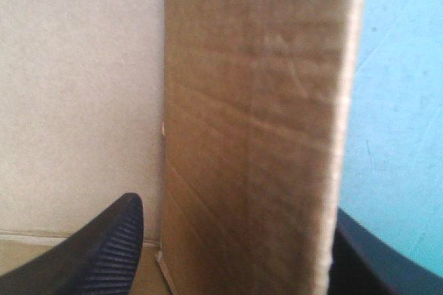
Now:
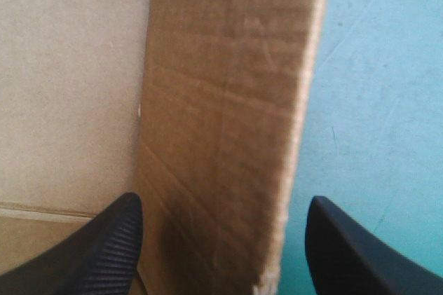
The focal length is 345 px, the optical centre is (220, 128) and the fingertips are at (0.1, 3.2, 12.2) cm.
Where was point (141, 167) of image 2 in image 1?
[170, 189]
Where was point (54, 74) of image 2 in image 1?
[68, 98]
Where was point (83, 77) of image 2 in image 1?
[98, 98]
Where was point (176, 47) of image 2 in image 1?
[194, 65]
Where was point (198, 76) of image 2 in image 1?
[219, 98]
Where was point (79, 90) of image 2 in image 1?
[95, 112]
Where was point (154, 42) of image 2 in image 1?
[171, 58]
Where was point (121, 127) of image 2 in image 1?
[142, 147]
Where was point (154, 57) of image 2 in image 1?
[173, 74]
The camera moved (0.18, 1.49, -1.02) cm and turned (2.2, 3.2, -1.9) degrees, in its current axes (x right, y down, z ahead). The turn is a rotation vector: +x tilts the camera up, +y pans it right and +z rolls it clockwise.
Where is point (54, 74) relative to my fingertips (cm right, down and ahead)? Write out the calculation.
In image 1: (68, 98)
Lens distortion: small
Corrected for the turn = (68, 98) rotated by (-2.2, -3.2, 1.9) degrees = (46, 105)
Disparity in y = 105 - 74 = 31 px
Pixels from centre = 105 - 128 = -23 px
Depth = (focal length × move down - pixels from centre × move ahead) / disparity = (345 × 1.49 - (-23) × (-1.02)) / 31 = (514.05 - 23.46) / 31 = 490.59 / 31 = 15.8 cm
Right of the camera = (x - centre x) × depth / focal length = (54 - 220) × 15.8 / 345 = -7.6 cm
Down from the camera = (y - centre y) × depth / focal length = (74 - 128) × 15.8 / 345 = -2.5 cm
Offset = (right, down, depth) - fingertips = (-7.6, -2.5, 15.8) - (0.1, 3.2, 12.2) = (-7.7, -5.7, 3.6) cm
Between the fingers? no
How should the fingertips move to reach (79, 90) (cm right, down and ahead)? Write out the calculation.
In image 1: (95, 112)
Lens distortion: small
Corrected for the turn = (95, 112) rotated by (-2.2, -3.2, 1.9) degrees = (73, 121)
Disparity in y = 121 - 90 = 31 px
Pixels from centre = 121 - 128 = -7 px
Depth = (focal length × move down - pixels from centre × move ahead) / disparity = (345 × 1.49 - (-7) × (-1.02)) / 31 = (514.05 - 7.14) / 31 = 506.91 / 31 = 16.4 cm
Right of the camera = (x - centre x) × depth / focal length = (79 - 220) × 16.4 / 345 = -6.7 cm
Down from the camera = (y - centre y) × depth / focal length = (90 - 128) × 16.4 / 345 = -1.8 cm
Offset = (right, down, depth) - fingertips = (-6.7, -1.8, 16.4) - (0.1, 3.2, 12.2) = (-6.8, -5.0, 4.2) cm
Between the fingers? no
